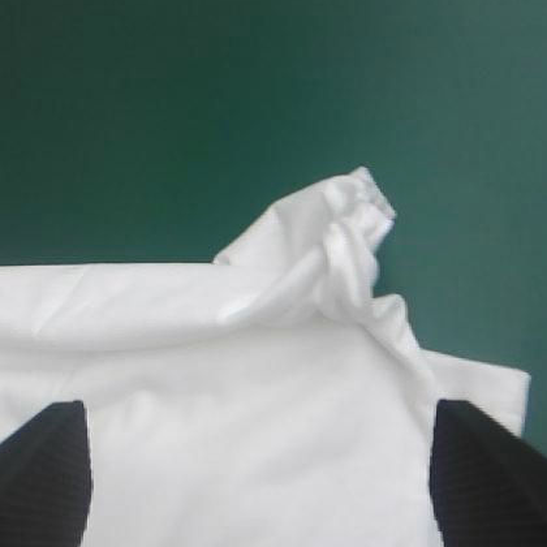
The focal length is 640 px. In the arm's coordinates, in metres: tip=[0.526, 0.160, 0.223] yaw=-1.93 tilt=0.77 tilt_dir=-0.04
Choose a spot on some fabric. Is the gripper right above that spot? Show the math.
Fabric: at (259, 395)
Spot straight below the gripper: (346, 482)
Offset right in the picture ≈ -0.032 m
Offset up in the picture ≈ 0.032 m
Picture right, in the arm's axes = (cos(yaw), sin(yaw)) = (cos(-1.93), sin(-1.93)) = (-0.352, -0.936)
Picture up, in the arm's axes = (-sin(yaw), cos(yaw)) = (0.936, -0.352)
Move = offset right · picture right + offset up · picture up = -0.032 · (-0.352, -0.936) + 0.032 · (0.936, -0.352) = (0.041, 0.019) m
Goal = tip + move = (0.526, 0.160) + (0.041, 0.019) = (0.567, 0.179) m
Distance to move = √(0.041² + 0.019²) = 0.045 m
Lined up (within 0.02 m)? 0.045 ≥ 0.02, so no
